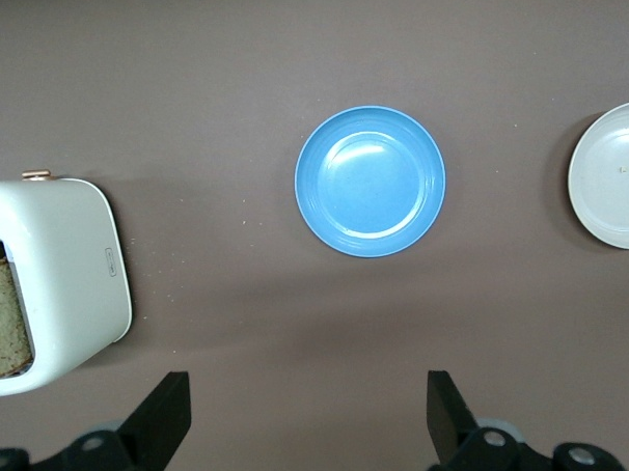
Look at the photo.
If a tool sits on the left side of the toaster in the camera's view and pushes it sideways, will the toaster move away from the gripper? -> No
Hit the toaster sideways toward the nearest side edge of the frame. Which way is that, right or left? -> Left
